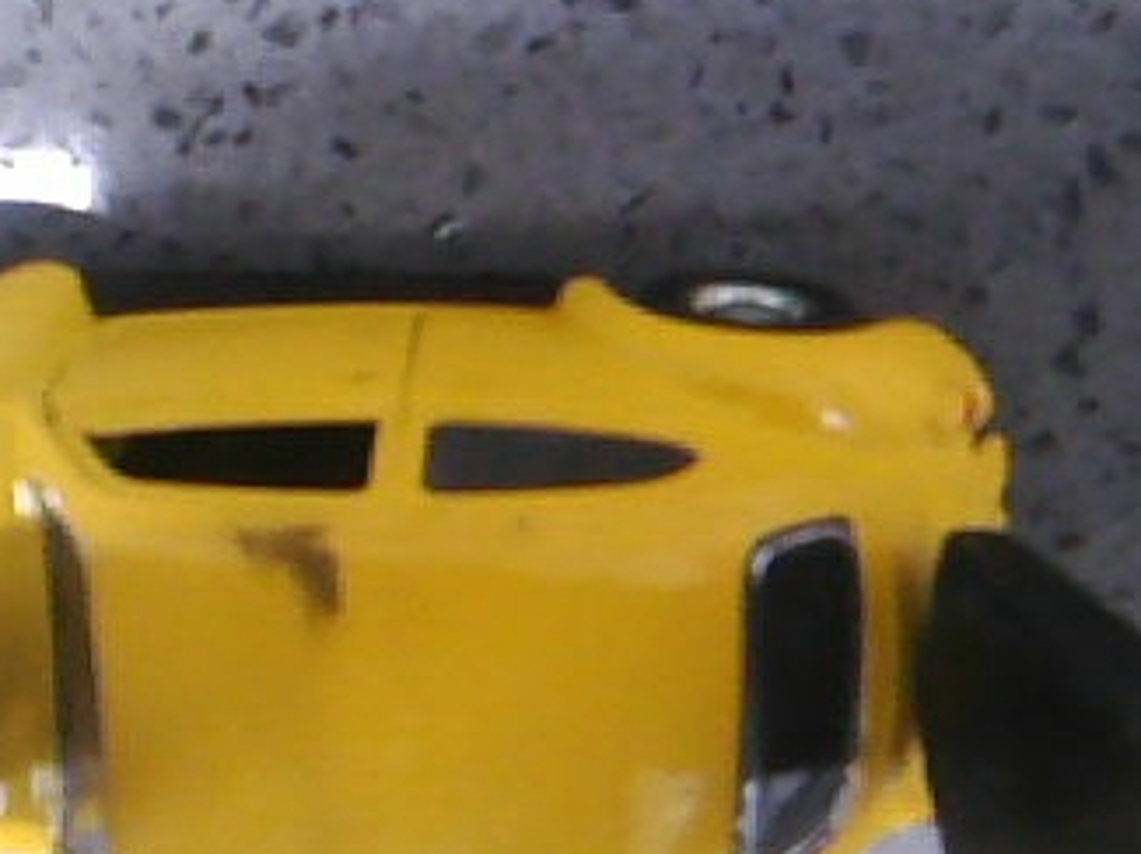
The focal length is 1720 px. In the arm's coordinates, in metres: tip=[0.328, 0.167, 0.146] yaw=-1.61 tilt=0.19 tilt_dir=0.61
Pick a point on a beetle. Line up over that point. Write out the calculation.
Beetle: pixel (404, 642)
Going straight down, the gripper lands at: (467, 688)
Offset right in the picture ≈ -0.003 m
Offset up in the picture ≈ 0.006 m
Picture right, in the arm's axes = (cos(yaw), sin(yaw)) = (cos(-1.61), sin(-1.61)) = (-0.039, -0.999)
Picture up, in the arm's axes = (-sin(yaw), cos(yaw)) = (0.999, -0.039)
Move = offset right × picture right + offset up × picture up = -0.003 × (-0.039, -0.999) + 0.006 × (0.999, -0.039) = (0.006, 0.003) m
New position = tip + move = (0.328, 0.167) + (0.006, 0.003) = (0.334, 0.170) m
Distance to move = √(0.006² + 0.003²) = 0.007 m
Lined up already (within 0.02 m)? 0.007 < 0.02, so yes
